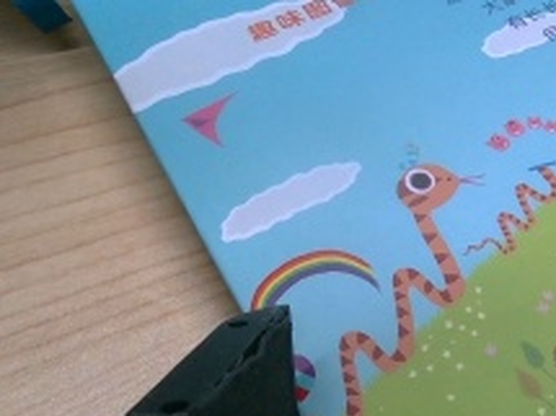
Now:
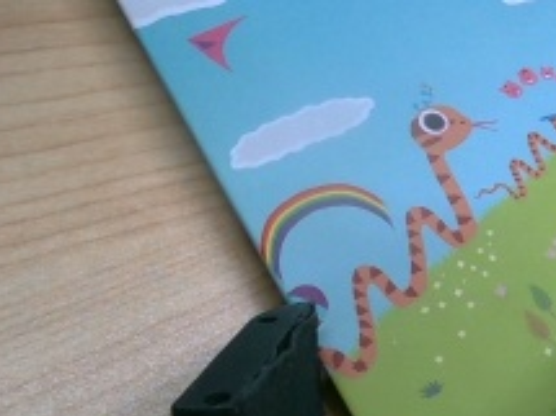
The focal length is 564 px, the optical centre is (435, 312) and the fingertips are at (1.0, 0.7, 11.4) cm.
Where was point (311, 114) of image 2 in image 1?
[299, 183]
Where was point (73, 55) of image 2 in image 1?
[94, 156]
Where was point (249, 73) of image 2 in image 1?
[240, 147]
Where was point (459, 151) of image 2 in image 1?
[446, 208]
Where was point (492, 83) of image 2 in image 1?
[478, 138]
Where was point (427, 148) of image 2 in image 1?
[414, 208]
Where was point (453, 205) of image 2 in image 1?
[441, 264]
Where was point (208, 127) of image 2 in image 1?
[200, 203]
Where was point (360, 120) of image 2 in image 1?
[347, 184]
